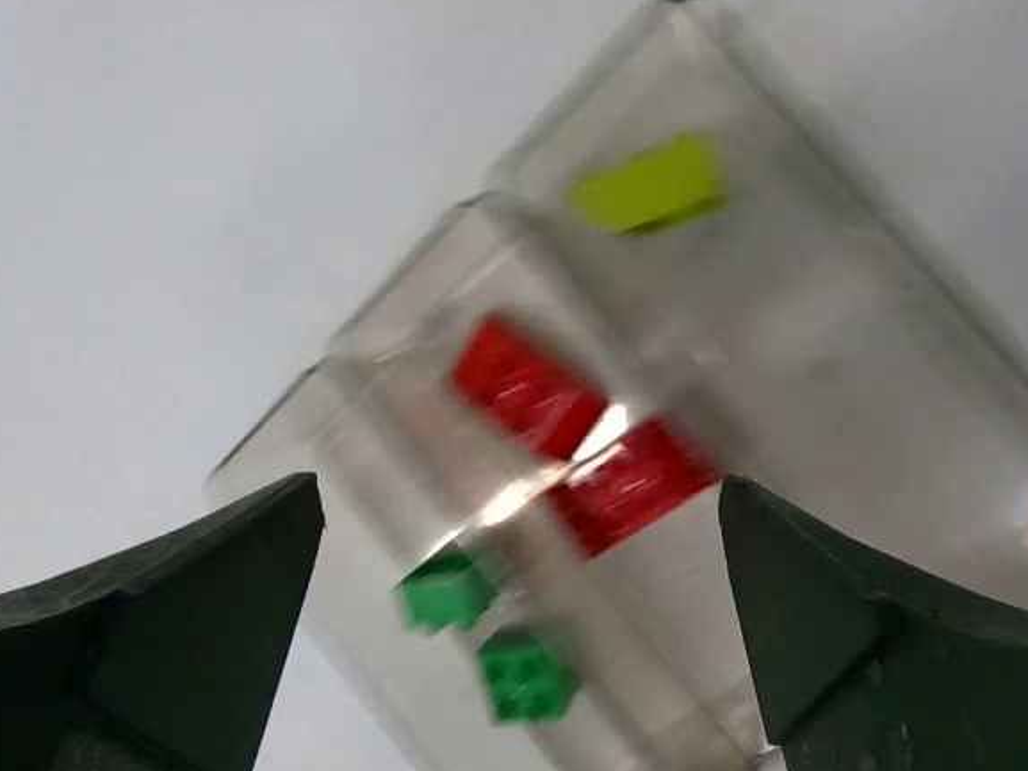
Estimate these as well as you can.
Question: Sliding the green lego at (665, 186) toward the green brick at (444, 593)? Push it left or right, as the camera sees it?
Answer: left

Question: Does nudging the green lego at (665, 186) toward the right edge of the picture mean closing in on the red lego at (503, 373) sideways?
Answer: no

